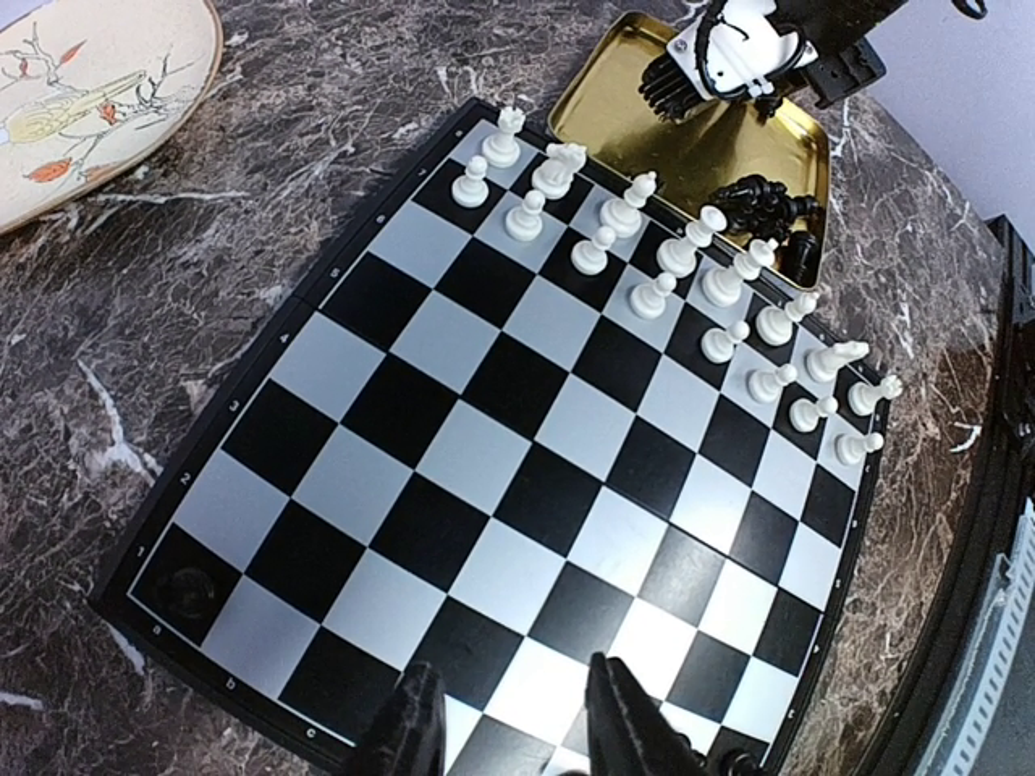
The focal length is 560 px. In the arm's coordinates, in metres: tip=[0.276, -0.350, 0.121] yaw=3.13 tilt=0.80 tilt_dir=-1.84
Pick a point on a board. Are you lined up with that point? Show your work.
Board: at (479, 472)
Where the gripper would land if lowered vertically: (448, 638)
Error right in the picture ~ 0.010 m
Error up in the picture ~ 0.058 m
Picture right, in the arm's axes = (cos(yaw), sin(yaw)) = (cos(3.13), sin(3.13)) = (-1.000, 0.012)
Picture up, in the arm's axes = (-sin(yaw), cos(yaw)) = (-0.012, -1.000)
Move = error right * picture right + error up * picture up = 0.010 * (-1.000, 0.012) + 0.058 * (-0.012, -1.000) = (-0.011, -0.058) m
Goal = tip + move = (0.276, -0.350) + (-0.011, -0.058) = (0.265, -0.408) m
Length of the move = sqrt((-0.011)**2 + (-0.058)**2) = 0.059 m
Lined up (within 0.02 m)? 0.059 >= 0.02, so no
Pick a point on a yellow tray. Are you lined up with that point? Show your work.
Yellow tray: at (699, 154)
Where the gripper would land if lowered vertically: (448, 638)
Error right in the picture ~ 0.145 m
Error up in the picture ~ 0.254 m
Picture right, in the arm's axes = (cos(yaw), sin(yaw)) = (cos(3.13), sin(3.13)) = (-1.000, 0.012)
Picture up, in the arm's axes = (-sin(yaw), cos(yaw)) = (-0.012, -1.000)
Move = error right * picture right + error up * picture up = 0.145 * (-1.000, 0.012) + 0.254 * (-0.012, -1.000) = (-0.148, -0.252) m
Goal = tip + move = (0.276, -0.350) + (-0.148, -0.252) = (0.128, -0.602) m
Length of the move = sqrt((-0.148)**2 + (-0.252)**2) = 0.292 m
Lined up (within 0.02 m)? 0.292 >= 0.02, so no
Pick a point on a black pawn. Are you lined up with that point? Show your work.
Black pawn: at (188, 589)
Where the gripper would land if lowered vertically: (448, 638)
Error right in the picture ~ -0.091 m
Error up in the picture ~ 0.011 m
Picture right, in the arm's axes = (cos(yaw), sin(yaw)) = (cos(3.13), sin(3.13)) = (-1.000, 0.012)
Picture up, in the arm's axes = (-sin(yaw), cos(yaw)) = (-0.012, -1.000)
Move = error right * picture right + error up * picture up = -0.091 * (-1.000, 0.012) + 0.011 * (-0.012, -1.000) = (0.091, -0.012) m
Goal = tip + move = (0.276, -0.350) + (0.091, -0.012) = (0.367, -0.362) m
Length of the move = sqrt(0.091**2 + (-0.012)**2) = 0.092 m
Lined up (within 0.02 m)? 0.092 >= 0.02, so no
